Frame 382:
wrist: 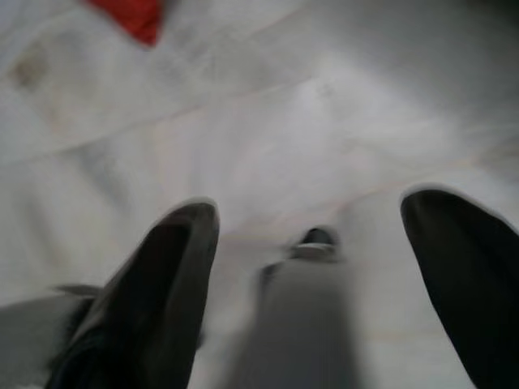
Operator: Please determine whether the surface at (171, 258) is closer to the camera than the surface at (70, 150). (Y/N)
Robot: Y
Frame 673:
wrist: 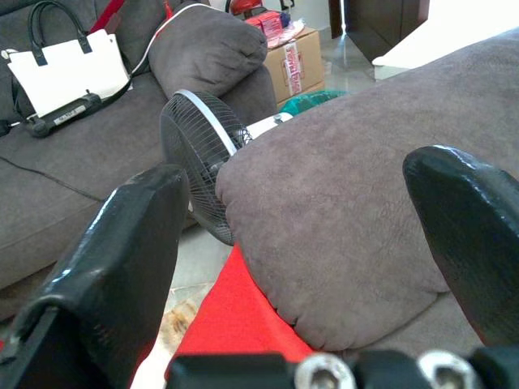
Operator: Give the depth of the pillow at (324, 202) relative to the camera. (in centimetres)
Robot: 33.2 centimeters
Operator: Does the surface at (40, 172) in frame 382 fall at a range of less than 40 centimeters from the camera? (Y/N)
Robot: N
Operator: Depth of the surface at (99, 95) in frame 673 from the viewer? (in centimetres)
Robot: 93.8 centimeters
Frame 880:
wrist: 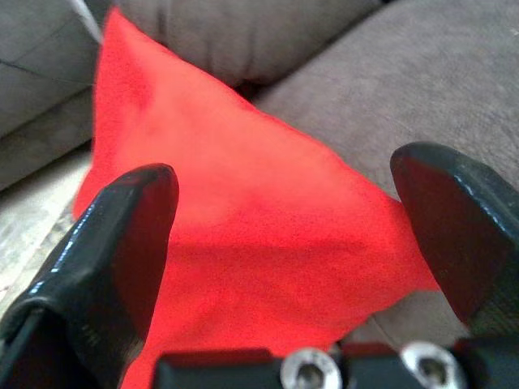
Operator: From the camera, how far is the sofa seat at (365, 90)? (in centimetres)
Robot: 19.7 centimeters
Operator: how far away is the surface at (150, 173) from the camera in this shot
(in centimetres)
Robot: 8.4 centimeters
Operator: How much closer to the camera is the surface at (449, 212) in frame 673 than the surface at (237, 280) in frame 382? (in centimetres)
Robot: 58.8 centimeters
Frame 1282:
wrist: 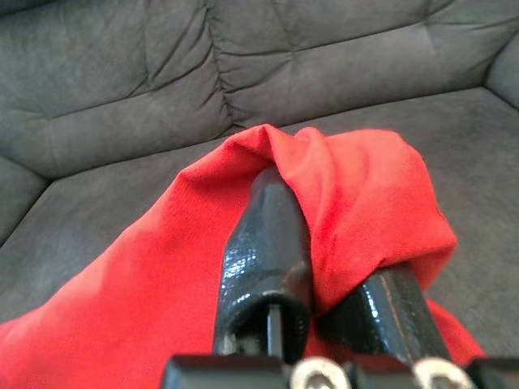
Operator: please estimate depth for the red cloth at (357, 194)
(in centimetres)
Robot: 5.9 centimeters
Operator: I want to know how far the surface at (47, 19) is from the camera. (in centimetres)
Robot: 59.4 centimeters
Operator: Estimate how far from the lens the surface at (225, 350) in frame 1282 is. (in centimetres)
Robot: 6.3 centimeters
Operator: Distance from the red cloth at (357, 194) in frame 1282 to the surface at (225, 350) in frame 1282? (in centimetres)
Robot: 3.9 centimeters
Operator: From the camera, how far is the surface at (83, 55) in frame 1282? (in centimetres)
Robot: 60.9 centimeters
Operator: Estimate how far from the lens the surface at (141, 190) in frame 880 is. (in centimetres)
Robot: 7.3 centimeters
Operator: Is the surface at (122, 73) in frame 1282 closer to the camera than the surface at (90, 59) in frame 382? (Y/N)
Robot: Y
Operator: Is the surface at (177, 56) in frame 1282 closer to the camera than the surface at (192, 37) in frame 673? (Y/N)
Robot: Y
